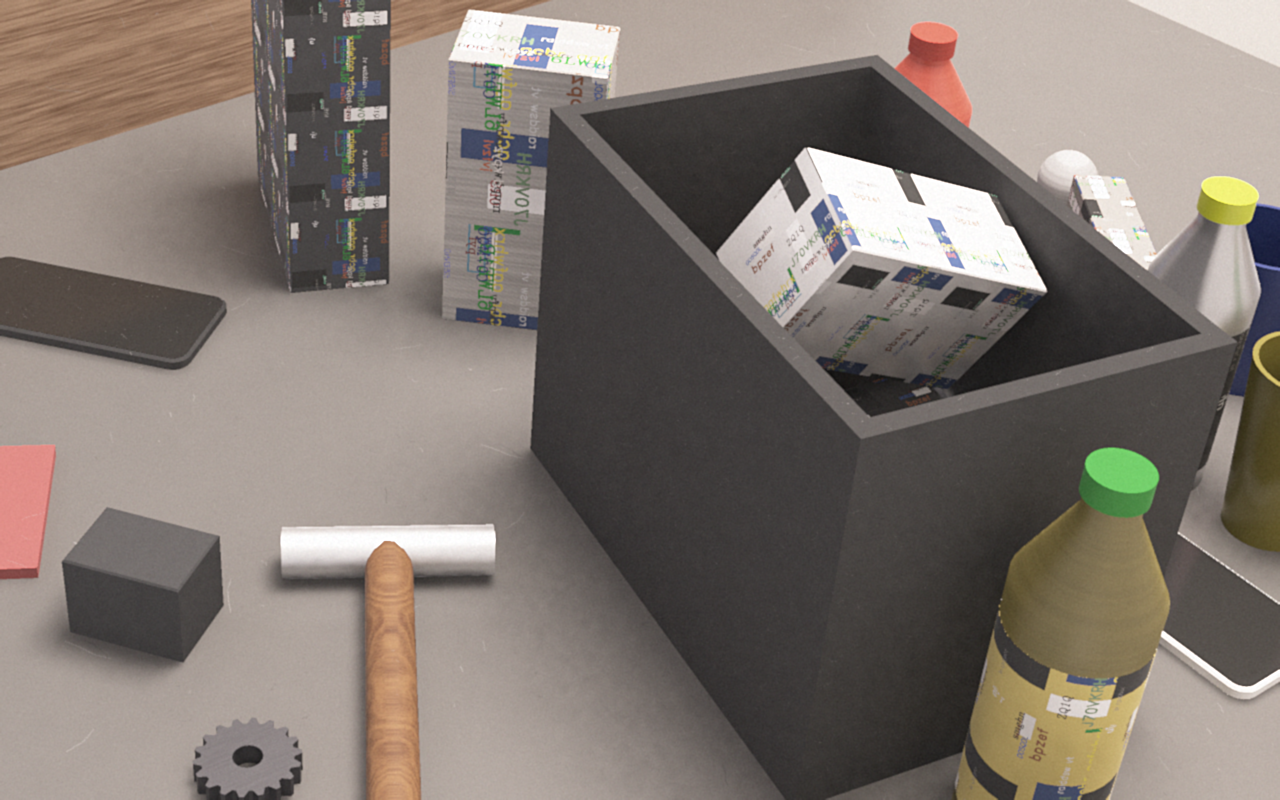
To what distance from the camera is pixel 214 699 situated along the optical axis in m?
0.95

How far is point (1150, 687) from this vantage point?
1.01m

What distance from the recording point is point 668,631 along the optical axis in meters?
1.01

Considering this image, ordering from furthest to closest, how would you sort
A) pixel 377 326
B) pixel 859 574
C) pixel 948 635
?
pixel 377 326 > pixel 948 635 > pixel 859 574

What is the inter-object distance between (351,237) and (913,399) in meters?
0.41

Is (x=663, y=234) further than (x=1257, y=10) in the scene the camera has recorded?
No

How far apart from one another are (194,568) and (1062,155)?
2.368 ft

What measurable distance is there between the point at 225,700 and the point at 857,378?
1.377 ft

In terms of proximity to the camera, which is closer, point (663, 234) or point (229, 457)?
point (663, 234)

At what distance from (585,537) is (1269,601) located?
0.37 meters

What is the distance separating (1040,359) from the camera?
994 millimetres

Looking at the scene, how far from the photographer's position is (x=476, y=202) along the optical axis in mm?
1184

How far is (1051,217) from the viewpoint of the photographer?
3.156ft

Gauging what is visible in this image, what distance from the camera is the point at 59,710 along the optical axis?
940 millimetres

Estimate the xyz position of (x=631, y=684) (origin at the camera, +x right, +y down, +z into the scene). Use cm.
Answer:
(-0.4, 14.3, 98.5)

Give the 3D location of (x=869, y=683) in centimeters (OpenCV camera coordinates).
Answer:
(10.5, 12.9, 89.6)

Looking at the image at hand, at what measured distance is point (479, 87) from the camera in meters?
1.14

